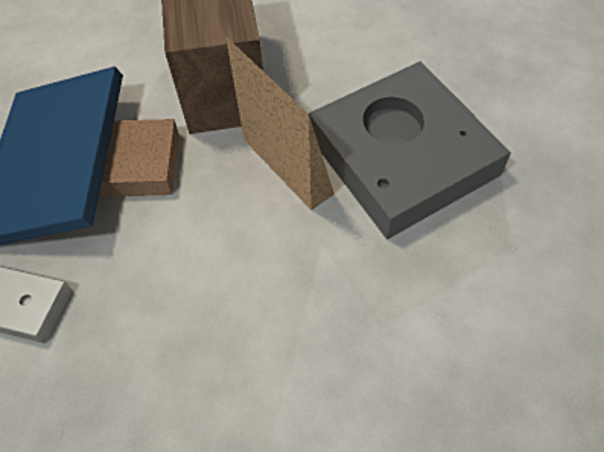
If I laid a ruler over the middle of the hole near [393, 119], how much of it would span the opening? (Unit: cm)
4.0 cm
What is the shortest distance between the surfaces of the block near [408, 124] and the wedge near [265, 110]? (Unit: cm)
1.0 cm
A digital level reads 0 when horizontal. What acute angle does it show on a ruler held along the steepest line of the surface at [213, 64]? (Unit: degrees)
90°
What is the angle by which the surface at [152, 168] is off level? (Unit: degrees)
0°
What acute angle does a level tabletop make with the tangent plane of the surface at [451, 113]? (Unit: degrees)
0°
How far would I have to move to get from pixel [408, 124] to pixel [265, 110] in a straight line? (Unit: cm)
10.7 cm
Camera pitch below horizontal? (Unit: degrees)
60°
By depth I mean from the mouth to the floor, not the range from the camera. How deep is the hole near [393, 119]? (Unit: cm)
1.2 cm
